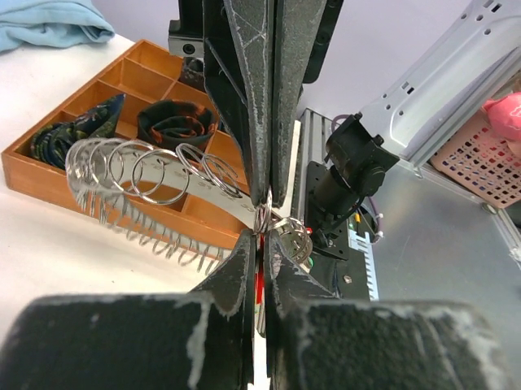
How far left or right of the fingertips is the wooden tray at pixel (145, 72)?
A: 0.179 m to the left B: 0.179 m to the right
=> A
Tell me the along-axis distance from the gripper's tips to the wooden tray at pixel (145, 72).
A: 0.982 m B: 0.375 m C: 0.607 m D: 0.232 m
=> B
